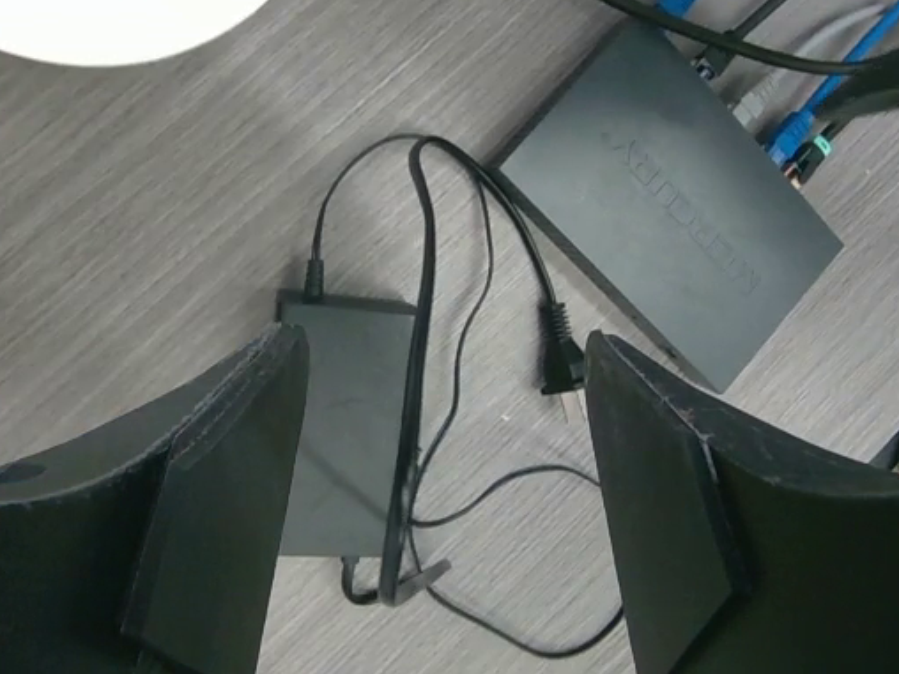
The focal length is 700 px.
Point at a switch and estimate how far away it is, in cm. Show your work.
Position in the image: (671, 209)
Edges: (598, 282), (747, 133)
Size in the image = √((747 - 598)² + (282 - 133)²) = 211 px
Actual size ≈ 10.1 cm
Depth = focal length × actual size / size in the image = 700 × 10.1 / 211 = 33.5 cm
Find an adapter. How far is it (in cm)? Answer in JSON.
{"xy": [349, 413], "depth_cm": 28.0}
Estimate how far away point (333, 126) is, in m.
0.305
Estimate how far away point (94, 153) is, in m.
0.282
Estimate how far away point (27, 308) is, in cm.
28.1
